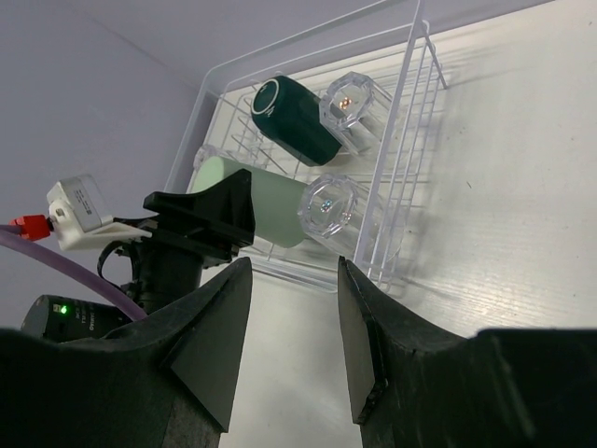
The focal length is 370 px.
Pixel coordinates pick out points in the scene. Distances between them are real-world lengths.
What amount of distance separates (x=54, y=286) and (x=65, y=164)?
223 mm

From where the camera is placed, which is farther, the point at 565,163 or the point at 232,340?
the point at 565,163

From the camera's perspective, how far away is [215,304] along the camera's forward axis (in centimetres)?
9.7

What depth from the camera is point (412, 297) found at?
1.255ft

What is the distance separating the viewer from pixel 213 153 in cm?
59.2

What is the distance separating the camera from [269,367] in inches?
19.01

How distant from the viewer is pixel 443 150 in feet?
1.35

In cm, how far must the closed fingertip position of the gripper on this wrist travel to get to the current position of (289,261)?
37.1

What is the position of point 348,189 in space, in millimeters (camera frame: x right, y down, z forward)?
(39, -30, 341)

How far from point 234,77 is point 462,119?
484 millimetres

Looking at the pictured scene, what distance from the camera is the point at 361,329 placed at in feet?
0.28

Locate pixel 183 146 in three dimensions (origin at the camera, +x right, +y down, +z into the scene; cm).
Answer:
(-27.3, -16.9, 81.4)

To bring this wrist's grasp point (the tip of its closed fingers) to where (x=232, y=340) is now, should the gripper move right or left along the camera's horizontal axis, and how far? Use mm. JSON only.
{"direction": "left", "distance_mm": 18}

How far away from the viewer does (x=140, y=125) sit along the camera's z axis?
0.75 m

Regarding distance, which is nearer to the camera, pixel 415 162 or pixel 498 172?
pixel 498 172

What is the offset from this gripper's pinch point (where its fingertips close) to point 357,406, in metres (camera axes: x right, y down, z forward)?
(0.018, 0.027, -0.059)

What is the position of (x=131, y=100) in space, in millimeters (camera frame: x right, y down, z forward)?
(-352, -245, 734)

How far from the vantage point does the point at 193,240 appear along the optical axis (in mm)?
323

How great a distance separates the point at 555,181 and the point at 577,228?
47 mm

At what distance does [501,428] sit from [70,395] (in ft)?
0.15

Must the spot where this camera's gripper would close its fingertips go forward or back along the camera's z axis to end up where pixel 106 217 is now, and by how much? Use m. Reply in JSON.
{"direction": "forward", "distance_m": 0.127}

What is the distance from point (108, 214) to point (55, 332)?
90mm

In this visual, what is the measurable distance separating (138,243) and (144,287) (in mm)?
39

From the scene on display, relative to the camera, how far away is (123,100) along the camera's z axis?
72.3 centimetres

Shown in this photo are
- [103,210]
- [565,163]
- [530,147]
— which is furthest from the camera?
[530,147]

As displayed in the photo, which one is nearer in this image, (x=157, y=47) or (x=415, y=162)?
(x=415, y=162)

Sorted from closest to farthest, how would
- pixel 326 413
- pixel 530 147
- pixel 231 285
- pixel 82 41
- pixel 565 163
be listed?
pixel 231 285, pixel 565 163, pixel 530 147, pixel 326 413, pixel 82 41
